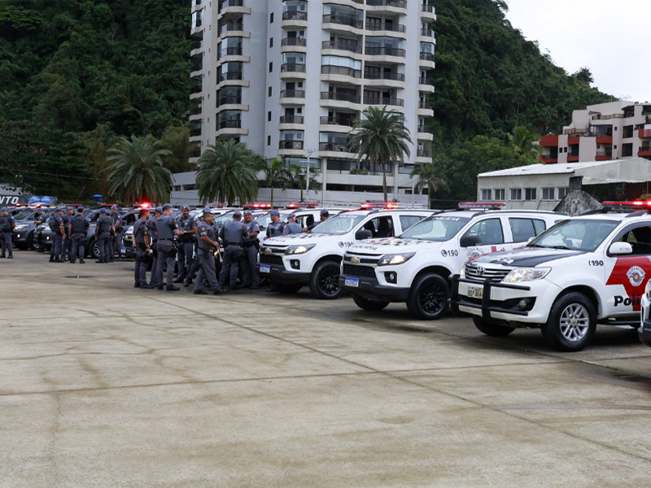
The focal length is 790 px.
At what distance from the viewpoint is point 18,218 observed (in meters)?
36.2

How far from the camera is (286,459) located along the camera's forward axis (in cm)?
553

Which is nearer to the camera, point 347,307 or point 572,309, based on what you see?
point 572,309

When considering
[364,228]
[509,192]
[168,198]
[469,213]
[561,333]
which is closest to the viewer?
[561,333]

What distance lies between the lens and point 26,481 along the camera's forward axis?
4.99 metres

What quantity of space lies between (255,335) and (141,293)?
22.0 ft

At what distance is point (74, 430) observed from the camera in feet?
20.2

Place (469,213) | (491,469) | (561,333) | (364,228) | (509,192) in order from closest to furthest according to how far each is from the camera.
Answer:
(491,469), (561,333), (469,213), (364,228), (509,192)

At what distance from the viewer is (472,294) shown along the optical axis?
11063 mm

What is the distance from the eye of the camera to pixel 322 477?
5.18 meters

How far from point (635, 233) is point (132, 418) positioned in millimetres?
7730

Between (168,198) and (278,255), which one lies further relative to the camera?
(168,198)

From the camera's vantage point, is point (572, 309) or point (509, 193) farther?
point (509, 193)

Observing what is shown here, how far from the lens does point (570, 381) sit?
28.1 feet

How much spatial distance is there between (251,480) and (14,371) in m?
4.35

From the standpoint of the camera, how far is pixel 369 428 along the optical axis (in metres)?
6.38

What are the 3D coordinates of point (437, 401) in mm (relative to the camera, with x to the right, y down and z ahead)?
(1039, 1462, 7340)

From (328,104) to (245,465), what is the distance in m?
72.6

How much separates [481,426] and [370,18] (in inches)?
3033

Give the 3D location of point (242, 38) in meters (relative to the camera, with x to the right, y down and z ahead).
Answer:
(-8.20, -20.20, 78.11)

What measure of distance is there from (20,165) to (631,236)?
245 feet

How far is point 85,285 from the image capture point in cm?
1879

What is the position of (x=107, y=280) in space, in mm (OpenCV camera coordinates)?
(-5610, 930, 20473)
